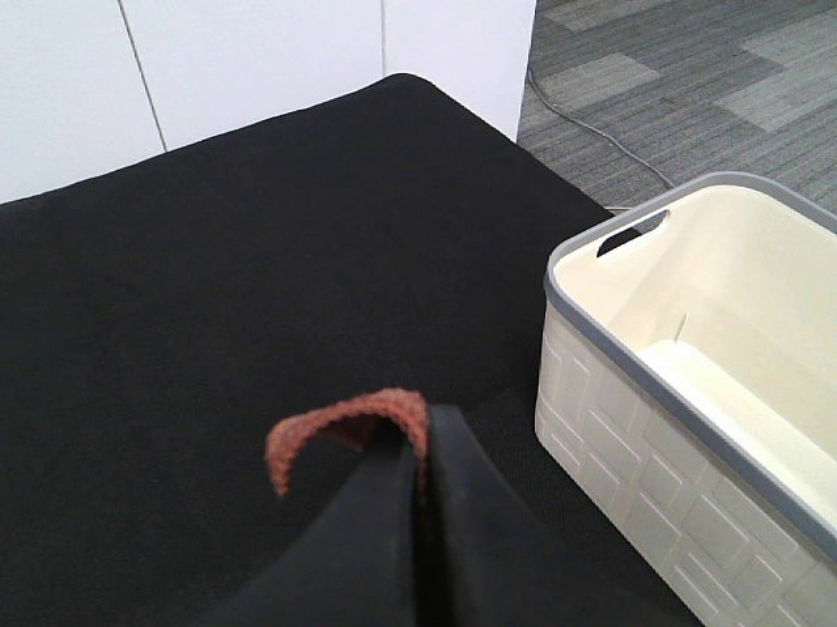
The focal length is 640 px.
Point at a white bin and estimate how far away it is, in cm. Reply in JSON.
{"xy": [634, 412], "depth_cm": 45.1}
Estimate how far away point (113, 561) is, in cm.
52.7
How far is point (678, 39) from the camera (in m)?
2.66
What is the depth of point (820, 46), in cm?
261.0
